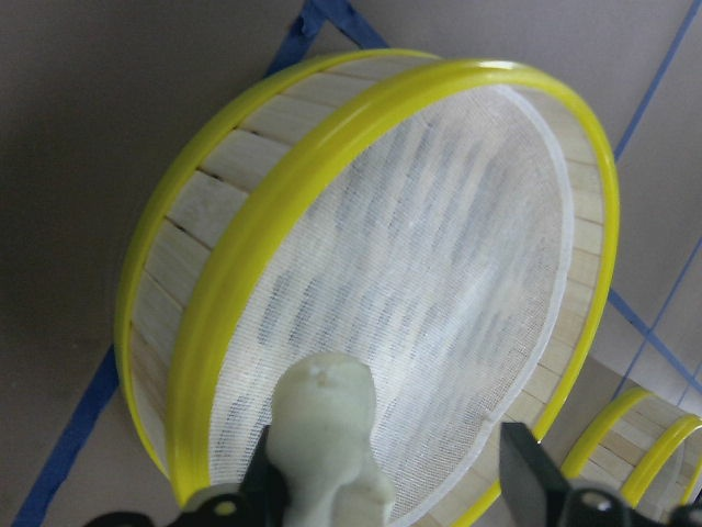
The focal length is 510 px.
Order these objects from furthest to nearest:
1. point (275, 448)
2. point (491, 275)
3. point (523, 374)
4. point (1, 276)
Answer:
point (523, 374) > point (491, 275) > point (1, 276) > point (275, 448)

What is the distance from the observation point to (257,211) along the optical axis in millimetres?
132

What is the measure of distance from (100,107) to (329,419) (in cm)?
11.3

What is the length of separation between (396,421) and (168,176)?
0.157 m

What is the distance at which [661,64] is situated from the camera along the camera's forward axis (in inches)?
13.55

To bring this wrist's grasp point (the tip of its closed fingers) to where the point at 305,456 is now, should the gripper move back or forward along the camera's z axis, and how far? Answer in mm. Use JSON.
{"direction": "back", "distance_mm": 34}

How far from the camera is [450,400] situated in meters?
0.272

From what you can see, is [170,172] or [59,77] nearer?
[59,77]

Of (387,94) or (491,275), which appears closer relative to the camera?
(387,94)

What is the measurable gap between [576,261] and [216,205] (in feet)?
0.635

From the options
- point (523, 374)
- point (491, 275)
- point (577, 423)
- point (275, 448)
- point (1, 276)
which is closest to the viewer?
point (275, 448)

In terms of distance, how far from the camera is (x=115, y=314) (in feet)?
0.563

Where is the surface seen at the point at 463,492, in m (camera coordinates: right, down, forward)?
(0.056, 0.120, 0.266)

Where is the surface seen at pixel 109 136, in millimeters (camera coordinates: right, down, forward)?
(-76, -39, 156)

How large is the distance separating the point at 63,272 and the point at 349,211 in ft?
0.315

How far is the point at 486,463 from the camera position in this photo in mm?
272

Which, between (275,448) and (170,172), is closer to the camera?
(275,448)

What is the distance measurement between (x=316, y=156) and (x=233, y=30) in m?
0.066

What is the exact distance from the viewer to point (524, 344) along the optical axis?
0.936 feet

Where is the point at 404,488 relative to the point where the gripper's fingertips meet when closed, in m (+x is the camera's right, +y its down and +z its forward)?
(0.013, 0.056, 0.097)

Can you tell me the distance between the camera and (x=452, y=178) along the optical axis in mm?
213

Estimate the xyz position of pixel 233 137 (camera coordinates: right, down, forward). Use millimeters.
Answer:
(-39, -39, 159)

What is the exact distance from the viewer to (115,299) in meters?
0.173

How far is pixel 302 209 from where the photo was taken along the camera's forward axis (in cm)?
13.2

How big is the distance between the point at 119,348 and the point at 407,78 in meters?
0.128

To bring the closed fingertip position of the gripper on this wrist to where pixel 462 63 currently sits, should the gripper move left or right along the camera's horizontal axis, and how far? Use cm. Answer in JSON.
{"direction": "right", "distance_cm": 2.1}

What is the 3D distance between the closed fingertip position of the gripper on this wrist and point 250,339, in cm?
6.0
